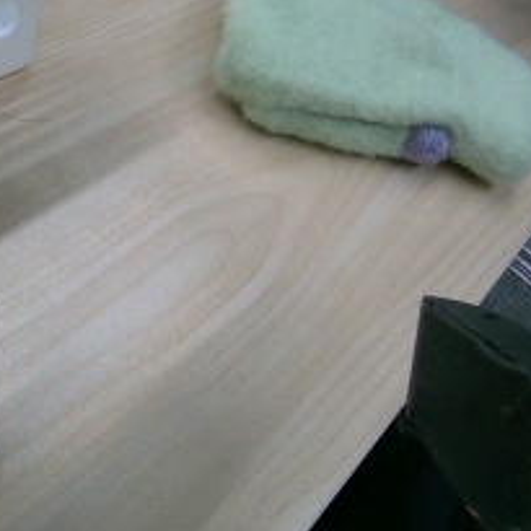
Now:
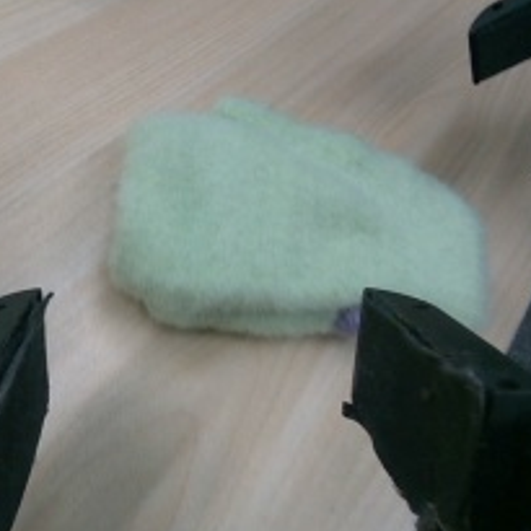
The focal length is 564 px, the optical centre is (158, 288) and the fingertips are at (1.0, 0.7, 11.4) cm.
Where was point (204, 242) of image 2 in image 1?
[300, 49]
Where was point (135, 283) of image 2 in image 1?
[241, 73]
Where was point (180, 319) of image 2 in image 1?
[272, 119]
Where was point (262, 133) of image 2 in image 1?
out of view
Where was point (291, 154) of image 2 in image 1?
[377, 0]
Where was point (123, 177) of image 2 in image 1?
out of view
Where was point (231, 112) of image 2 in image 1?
out of view
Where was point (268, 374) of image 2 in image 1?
[342, 182]
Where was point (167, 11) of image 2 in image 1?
out of view
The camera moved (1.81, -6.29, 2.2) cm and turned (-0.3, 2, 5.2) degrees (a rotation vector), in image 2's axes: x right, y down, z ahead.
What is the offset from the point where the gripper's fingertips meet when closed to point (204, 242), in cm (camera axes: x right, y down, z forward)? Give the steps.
Match in image 1: (300, 49)
Lens distortion: small
Without the rotation = (300, 49) rotated by (0.3, -2, -5.2) degrees = (257, 36)
Shift in y = 36 - 242 = -206 px
Pixels from centre = 36 - 288 = -252 px
Depth = (focal length · move down - pixels from centre · move ahead) / shift = (564 · (-6.29) - (-252) · 2.2) / (-206) = (-3547.56 - (-554.4)) / (-206) = -2993.16 / (-206) = 14.5 cm
Right of the camera = (x - centre x) · depth / focal length = (204 - 158) · 14.5 / 564 = 1.2 cm
Down from the camera = (y - centre y) · depth / focal length = (242 - 288) · 14.5 / 564 = -1.2 cm
From the fingertips = (right, down, depth) - fingertips = (1.2, -1.2, 14.5) - (1.0, 0.7, 11.4) = (0.2, -1.9, 3.1) cm
Would closing now pinch that exact spot? no
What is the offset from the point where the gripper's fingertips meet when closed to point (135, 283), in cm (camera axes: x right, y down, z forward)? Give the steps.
Match in image 1: (241, 73)
Lens distortion: small
Without the rotation = (241, 73) rotated by (0.3, -2, -5.2) degrees = (201, 65)
Shift in y = 65 - 283 = -218 px
Pixels from centre = 65 - 288 = -223 px
Depth = (focal length · move down - pixels from centre · move ahead) / shift = (564 · (-6.29) - (-223) · 2.2) / (-218) = (-3547.56 - (-490.6)) / (-218) = -3056.96 / (-218) = 14.0 cm
Right of the camera = (x - centre x) · depth / focal length = (135 - 158) · 14.0 / 564 = -0.6 cm
Down from the camera = (y - centre y) · depth / focal length = (283 - 288) · 14.0 / 564 = -0.1 cm
From the fingertips = (right, down, depth) - fingertips = (-0.6, -0.1, 14.0) - (1.0, 0.7, 11.4) = (-1.6, -0.8, 2.6) cm
Would closing now pinch that exact spot? no
